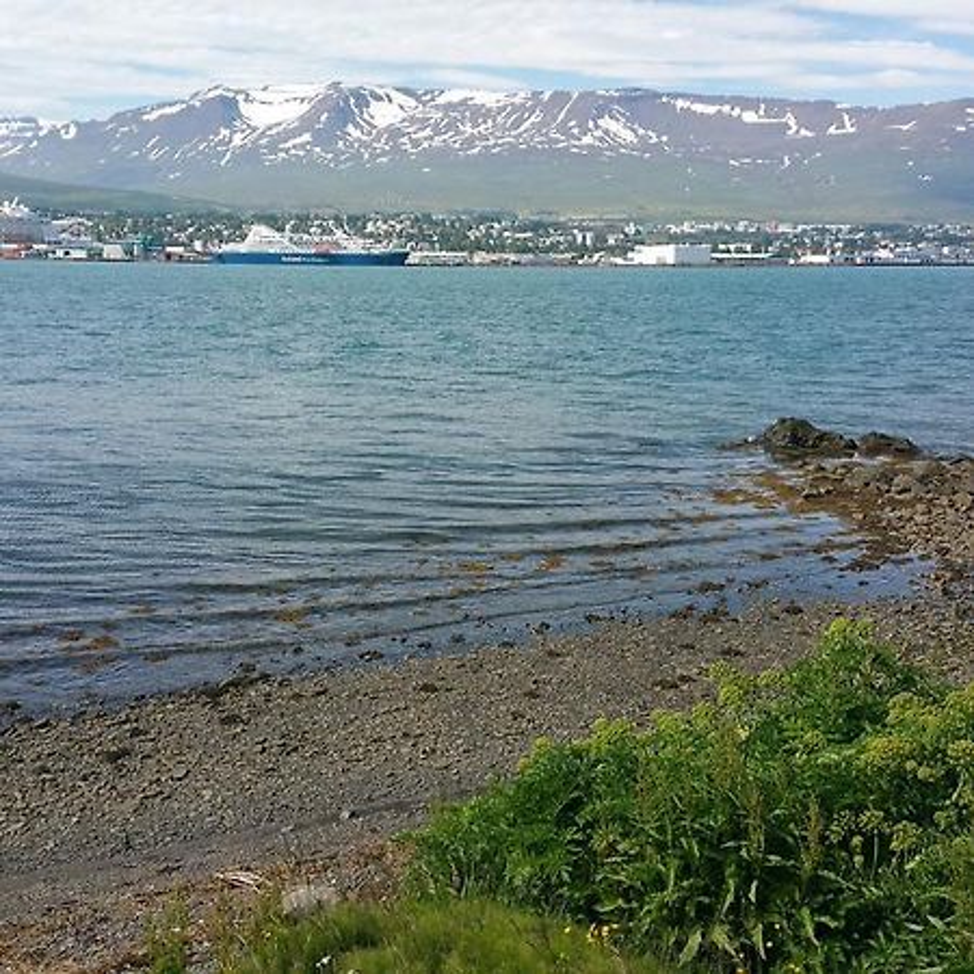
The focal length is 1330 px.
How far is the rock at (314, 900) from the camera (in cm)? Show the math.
Edges: (281, 907), (337, 891)
True size ≈ 32.1 cm
Size in the image = √((337 − 281)² + (907 − 891)²) = 58 px
Distance = focal length × true size / size in the image = 1330 × 32.1 / 58 = 736.1 cm
